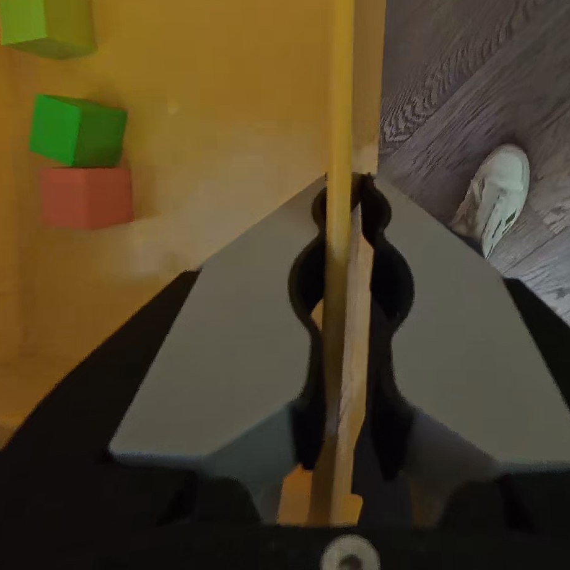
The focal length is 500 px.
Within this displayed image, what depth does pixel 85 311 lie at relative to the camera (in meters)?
0.27

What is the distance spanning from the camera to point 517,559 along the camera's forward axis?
0.169 feet

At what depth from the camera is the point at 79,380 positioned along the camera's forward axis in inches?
3.20

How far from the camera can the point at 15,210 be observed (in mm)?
269

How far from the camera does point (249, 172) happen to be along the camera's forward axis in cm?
21.9

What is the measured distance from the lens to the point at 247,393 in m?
0.08

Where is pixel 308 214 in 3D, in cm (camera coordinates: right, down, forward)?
(0.6, -1.7, 11.2)

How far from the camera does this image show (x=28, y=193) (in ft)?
0.87

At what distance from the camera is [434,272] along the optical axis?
92mm

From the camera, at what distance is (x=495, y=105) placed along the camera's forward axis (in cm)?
87.0
